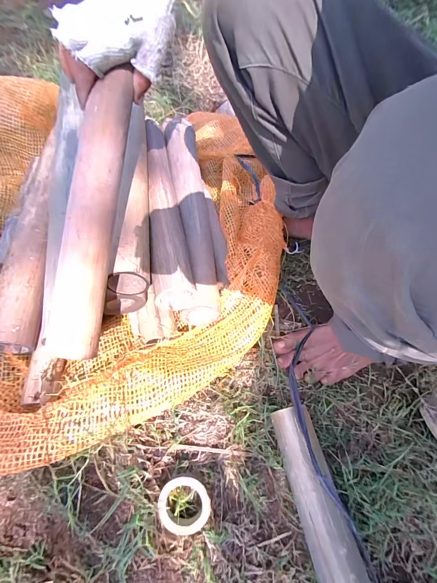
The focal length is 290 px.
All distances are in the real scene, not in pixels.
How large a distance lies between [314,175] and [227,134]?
38.8cm

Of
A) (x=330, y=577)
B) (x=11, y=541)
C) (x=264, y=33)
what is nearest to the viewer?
(x=264, y=33)

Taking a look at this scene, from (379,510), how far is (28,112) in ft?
3.136

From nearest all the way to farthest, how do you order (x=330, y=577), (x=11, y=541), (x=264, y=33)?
(x=264, y=33) → (x=330, y=577) → (x=11, y=541)

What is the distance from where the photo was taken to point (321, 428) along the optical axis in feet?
1.410

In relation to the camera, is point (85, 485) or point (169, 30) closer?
point (169, 30)

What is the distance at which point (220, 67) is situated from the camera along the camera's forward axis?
0.312 metres

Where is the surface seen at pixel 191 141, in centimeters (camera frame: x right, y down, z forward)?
(-5.9, -33.1, 63.0)

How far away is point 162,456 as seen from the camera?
15.87 inches

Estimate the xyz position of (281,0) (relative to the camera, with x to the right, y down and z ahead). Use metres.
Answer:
(0.056, -0.256, 0.252)

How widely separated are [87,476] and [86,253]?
0.993ft

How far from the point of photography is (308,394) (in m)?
0.454

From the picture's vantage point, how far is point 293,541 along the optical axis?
14.32 inches

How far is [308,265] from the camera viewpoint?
0.588 meters

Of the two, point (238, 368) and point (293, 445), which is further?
point (238, 368)

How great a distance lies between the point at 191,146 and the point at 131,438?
1.849 ft

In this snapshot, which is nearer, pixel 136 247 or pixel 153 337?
pixel 136 247

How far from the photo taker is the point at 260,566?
0.345 m

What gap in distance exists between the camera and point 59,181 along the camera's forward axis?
17.32 inches

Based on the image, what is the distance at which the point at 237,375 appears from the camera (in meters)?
0.477

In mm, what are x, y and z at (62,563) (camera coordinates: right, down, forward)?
(-195, 339, 357)

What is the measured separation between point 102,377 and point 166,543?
227mm

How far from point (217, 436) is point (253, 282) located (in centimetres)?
24.4
